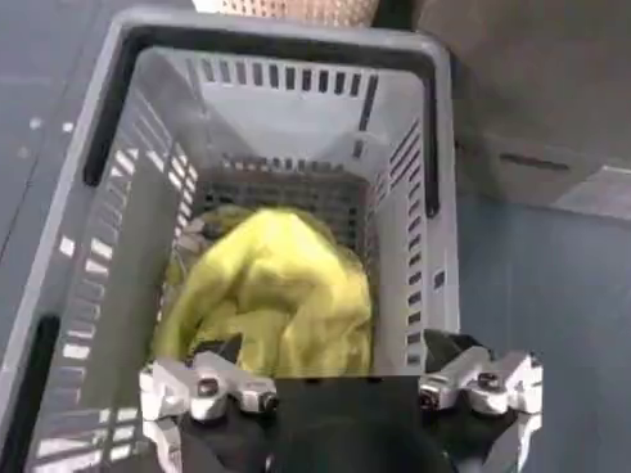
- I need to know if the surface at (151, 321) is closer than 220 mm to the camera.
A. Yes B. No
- B.
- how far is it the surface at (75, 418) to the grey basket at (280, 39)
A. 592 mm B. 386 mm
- B.
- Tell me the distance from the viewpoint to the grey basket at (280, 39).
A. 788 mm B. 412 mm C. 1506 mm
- B.
